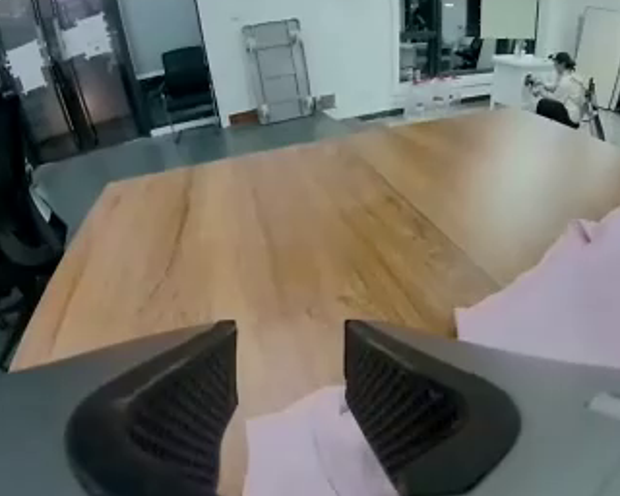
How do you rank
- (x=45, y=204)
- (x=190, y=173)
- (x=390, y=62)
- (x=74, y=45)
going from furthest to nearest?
(x=390, y=62) → (x=74, y=45) → (x=45, y=204) → (x=190, y=173)

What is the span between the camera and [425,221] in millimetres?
338

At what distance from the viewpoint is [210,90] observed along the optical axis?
9.089 feet

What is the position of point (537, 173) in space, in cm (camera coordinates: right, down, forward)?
(35.6, -9.8, 38.6)

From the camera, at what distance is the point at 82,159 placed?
2833 mm

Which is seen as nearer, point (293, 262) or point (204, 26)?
point (293, 262)

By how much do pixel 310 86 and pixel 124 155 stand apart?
2347 mm

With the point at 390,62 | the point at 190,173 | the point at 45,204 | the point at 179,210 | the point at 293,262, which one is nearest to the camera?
the point at 293,262

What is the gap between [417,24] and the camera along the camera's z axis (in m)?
3.319

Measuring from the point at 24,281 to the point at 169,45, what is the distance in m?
3.079

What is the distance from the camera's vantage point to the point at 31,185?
0.843 meters

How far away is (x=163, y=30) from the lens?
2454 millimetres

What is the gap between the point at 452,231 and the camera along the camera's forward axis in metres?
0.320

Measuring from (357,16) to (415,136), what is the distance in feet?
10.969

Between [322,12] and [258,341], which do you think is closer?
[258,341]

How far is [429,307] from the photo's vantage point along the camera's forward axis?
9.90 inches

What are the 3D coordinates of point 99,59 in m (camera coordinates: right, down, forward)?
(-2.414, -2.059, 2.377)

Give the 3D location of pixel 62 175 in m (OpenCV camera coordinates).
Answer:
(-2.771, -0.691, 2.565)

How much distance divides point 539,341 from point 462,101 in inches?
185.68

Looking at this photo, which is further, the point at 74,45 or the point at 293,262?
the point at 74,45

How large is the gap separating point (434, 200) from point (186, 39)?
3553 mm

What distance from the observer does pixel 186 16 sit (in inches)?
95.74

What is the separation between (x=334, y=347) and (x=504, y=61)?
445.6 cm
